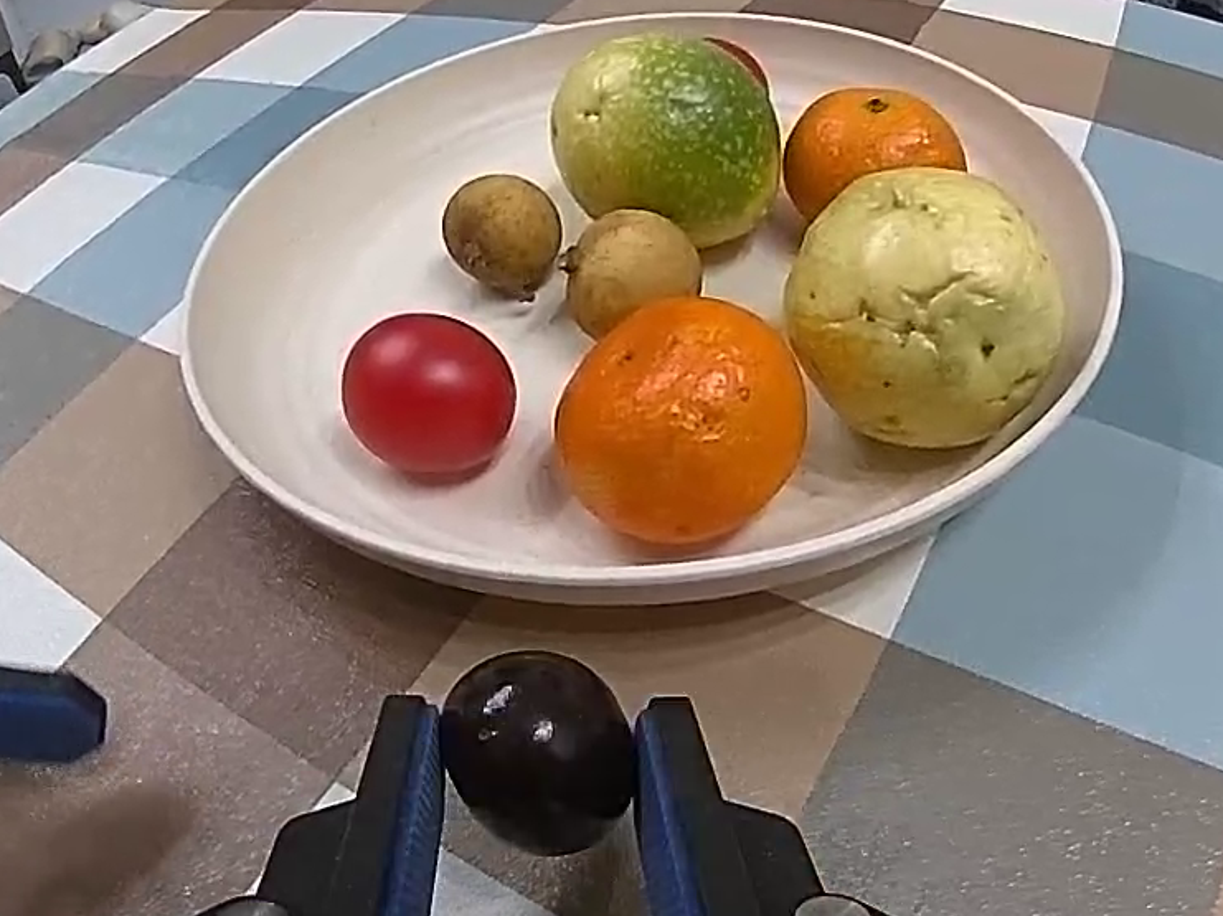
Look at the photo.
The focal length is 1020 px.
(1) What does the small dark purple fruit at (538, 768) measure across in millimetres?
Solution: 22
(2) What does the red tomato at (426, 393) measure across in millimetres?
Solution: 33
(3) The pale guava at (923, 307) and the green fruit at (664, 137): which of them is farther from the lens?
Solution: green fruit
